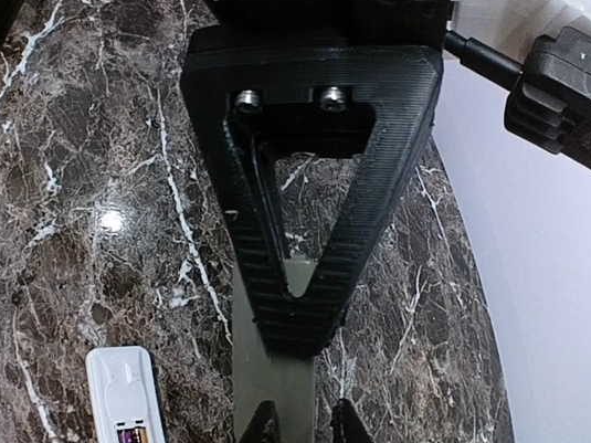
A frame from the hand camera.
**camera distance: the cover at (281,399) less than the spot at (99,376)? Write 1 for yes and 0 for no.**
1

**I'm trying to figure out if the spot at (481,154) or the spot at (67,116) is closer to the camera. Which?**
the spot at (67,116)

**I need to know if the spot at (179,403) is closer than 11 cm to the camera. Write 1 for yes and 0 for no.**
0

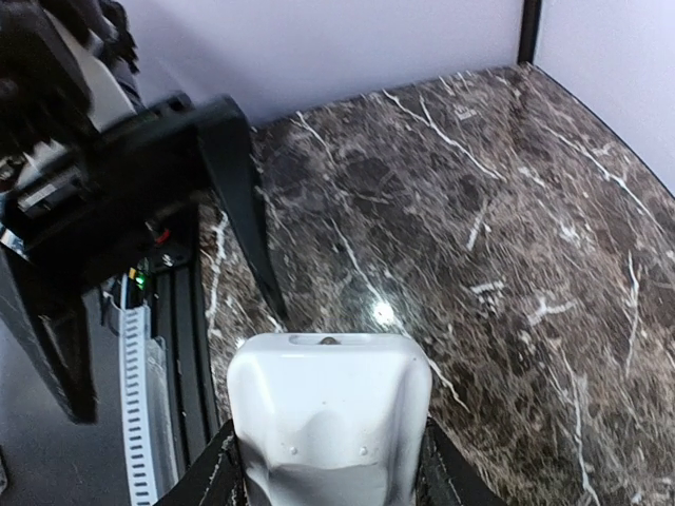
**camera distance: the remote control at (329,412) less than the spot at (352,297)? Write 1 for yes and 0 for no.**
1

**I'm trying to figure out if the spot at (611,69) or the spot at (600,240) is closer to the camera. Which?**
the spot at (600,240)

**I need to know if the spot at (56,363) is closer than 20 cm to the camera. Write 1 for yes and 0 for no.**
1

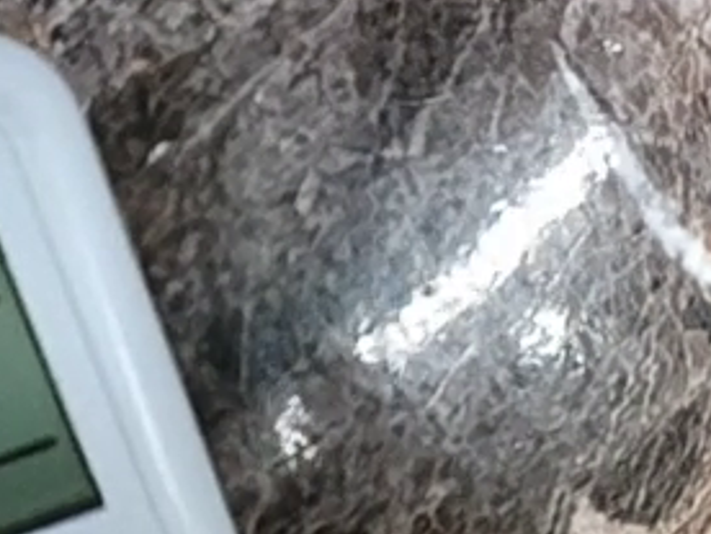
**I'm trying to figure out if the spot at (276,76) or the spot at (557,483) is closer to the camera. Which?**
the spot at (276,76)

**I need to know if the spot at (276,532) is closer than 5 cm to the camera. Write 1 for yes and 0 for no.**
0

